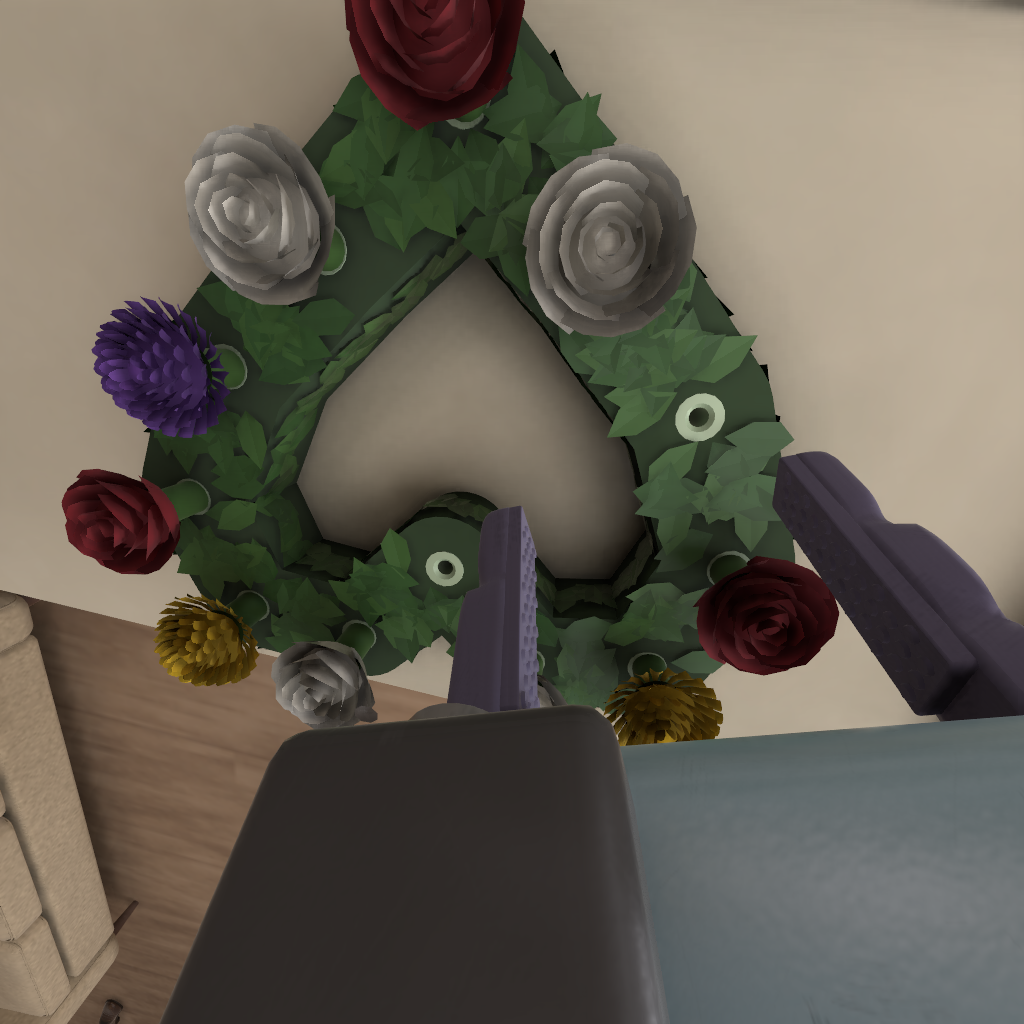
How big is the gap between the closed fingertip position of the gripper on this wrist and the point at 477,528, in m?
0.108

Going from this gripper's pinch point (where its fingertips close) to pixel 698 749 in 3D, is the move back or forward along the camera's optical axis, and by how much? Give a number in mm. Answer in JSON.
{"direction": "back", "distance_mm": 68}

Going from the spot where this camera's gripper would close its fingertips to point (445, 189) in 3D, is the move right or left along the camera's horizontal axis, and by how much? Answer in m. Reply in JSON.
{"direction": "left", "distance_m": 0.032}

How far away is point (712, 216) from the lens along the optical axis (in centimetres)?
20.1

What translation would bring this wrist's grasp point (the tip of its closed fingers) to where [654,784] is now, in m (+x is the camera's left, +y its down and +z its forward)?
(-0.010, 0.026, -0.071)

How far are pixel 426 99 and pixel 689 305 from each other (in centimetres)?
11.8

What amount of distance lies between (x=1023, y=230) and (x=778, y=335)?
0.102 meters

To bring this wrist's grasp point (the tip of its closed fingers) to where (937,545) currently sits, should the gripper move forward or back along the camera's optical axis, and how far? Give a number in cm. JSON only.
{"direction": "back", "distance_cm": 4.4}

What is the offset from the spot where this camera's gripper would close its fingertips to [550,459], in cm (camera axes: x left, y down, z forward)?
(-1.7, -3.4, 13.1)

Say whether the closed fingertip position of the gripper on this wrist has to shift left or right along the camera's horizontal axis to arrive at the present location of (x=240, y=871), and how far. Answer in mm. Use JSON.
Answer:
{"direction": "left", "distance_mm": 25}

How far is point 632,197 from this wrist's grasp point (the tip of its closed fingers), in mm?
101

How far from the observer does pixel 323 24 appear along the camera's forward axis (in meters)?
0.195

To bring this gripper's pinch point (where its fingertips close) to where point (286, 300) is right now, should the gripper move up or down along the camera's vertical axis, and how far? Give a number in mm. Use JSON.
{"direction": "up", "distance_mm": 80}

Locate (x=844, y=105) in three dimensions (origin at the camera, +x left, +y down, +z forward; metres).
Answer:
(-0.141, -0.172, 0.182)

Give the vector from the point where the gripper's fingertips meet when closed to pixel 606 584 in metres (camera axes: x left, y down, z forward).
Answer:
(-0.053, 0.041, 0.146)

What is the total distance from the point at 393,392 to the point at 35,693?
1.884m

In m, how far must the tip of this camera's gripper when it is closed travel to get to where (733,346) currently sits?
0.126

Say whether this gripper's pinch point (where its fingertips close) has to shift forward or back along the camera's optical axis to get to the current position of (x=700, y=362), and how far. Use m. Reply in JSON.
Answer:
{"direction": "forward", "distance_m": 0.062}

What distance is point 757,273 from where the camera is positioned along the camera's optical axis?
206 millimetres

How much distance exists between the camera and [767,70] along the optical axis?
182 mm
